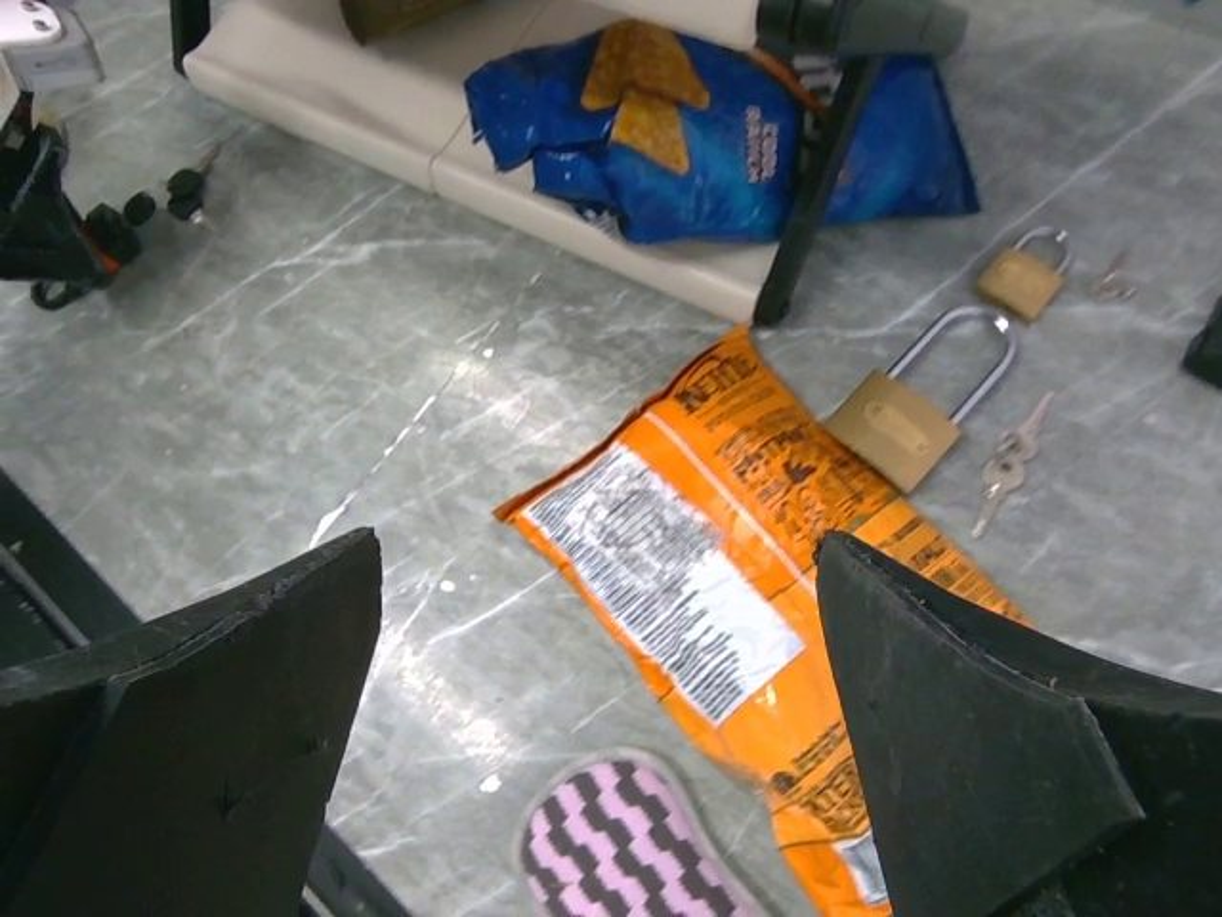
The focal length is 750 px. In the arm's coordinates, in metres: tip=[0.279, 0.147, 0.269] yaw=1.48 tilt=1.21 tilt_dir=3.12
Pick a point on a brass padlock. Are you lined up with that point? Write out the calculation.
Brass padlock: pixel (898, 421)
Going straight down, the gripper lands at: (695, 641)
Offset right in the picture ≈ 0.108 m
Offset up in the picture ≈ 0.112 m
Picture right, in the arm's axes = (cos(yaw), sin(yaw)) = (cos(1.48), sin(1.48)) = (0.091, 0.996)
Picture up, in the arm's axes = (-sin(yaw), cos(yaw)) = (-0.996, 0.091)
Move = offset right · picture right + offset up · picture up = 0.108 · (0.091, 0.996) + 0.112 · (-0.996, 0.091) = (-0.102, 0.118) m
Goal = tip + move = (0.279, 0.147) + (-0.102, 0.118) = (0.177, 0.265) m
Length of the move = √((-0.102)² + 0.118²) = 0.156 m
Lined up (within 0.02 m)? 0.156 ≥ 0.02, so no
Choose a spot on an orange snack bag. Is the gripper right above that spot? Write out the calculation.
Orange snack bag: pixel (747, 575)
Going straight down, the gripper lands at: (695, 641)
Offset right in the picture ≈ 0.026 m
Offset up in the picture ≈ 0.031 m
Picture right, in the arm's axes = (cos(yaw), sin(yaw)) = (cos(1.48), sin(1.48)) = (0.091, 0.996)
Picture up, in the arm's axes = (-sin(yaw), cos(yaw)) = (-0.996, 0.091)
Move = offset right · picture right + offset up · picture up = 0.026 · (0.091, 0.996) + 0.031 · (-0.996, 0.091) = (-0.029, 0.029) m
Goal = tip + move = (0.279, 0.147) + (-0.029, 0.029) = (0.250, 0.176) m
Length of the move = √((-0.029)² + 0.029²) = 0.041 m
Lined up (within 0.02 m)? 0.041 ≥ 0.02, so no
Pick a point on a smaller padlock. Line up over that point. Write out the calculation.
Smaller padlock: pixel (1024, 277)
Going straight down, the gripper lands at: (695, 641)
Offset right in the picture ≈ 0.185 m
Offset up in the picture ≈ 0.195 m
Picture right, in the arm's axes = (cos(yaw), sin(yaw)) = (cos(1.48), sin(1.48)) = (0.091, 0.996)
Picture up, in the arm's axes = (-sin(yaw), cos(yaw)) = (-0.996, 0.091)
Move = offset right · picture right + offset up · picture up = 0.185 · (0.091, 0.996) + 0.195 · (-0.996, 0.091) = (-0.177, 0.202) m
Goal = tip + move = (0.279, 0.147) + (-0.177, 0.202) = (0.102, 0.349) m
Length of the move = √((-0.177)² + 0.202²) = 0.269 m
Already lined up (within 0.02 m)? 0.269 ≥ 0.02, so no
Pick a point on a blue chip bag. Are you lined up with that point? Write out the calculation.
Blue chip bag: pixel (728, 136)
Going straight down, the gripper lands at: (695, 641)
Offset right in the picture ≈ 0.028 m
Offset up in the picture ≈ 0.242 m
Picture right, in the arm's axes = (cos(yaw), sin(yaw)) = (cos(1.48), sin(1.48)) = (0.091, 0.996)
Picture up, in the arm's axes = (-sin(yaw), cos(yaw)) = (-0.996, 0.091)
Move = offset right · picture right + offset up · picture up = 0.028 · (0.091, 0.996) + 0.242 · (-0.996, 0.091) = (-0.238, 0.050) m
Goal = tip + move = (0.279, 0.147) + (-0.238, 0.050) = (0.041, 0.197) m
Length of the move = √((-0.238)² + 0.050²) = 0.243 m
Lined up (within 0.02 m)? 0.243 ≥ 0.02, so no
